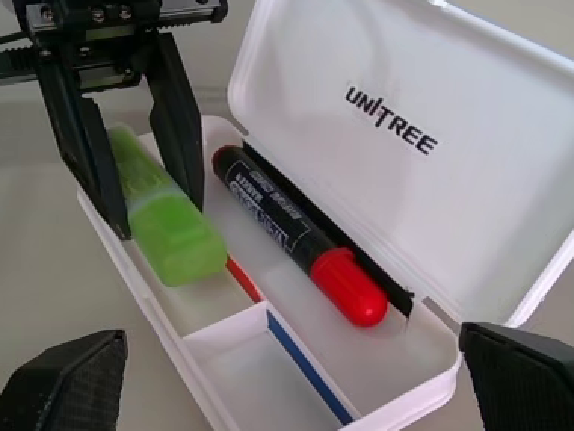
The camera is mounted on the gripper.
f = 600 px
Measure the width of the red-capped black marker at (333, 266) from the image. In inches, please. about 0.6 in
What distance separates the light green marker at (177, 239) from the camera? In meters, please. about 0.217 m
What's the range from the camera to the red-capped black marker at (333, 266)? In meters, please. about 0.239 m
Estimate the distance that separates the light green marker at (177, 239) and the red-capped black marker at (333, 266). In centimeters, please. about 6.4 cm
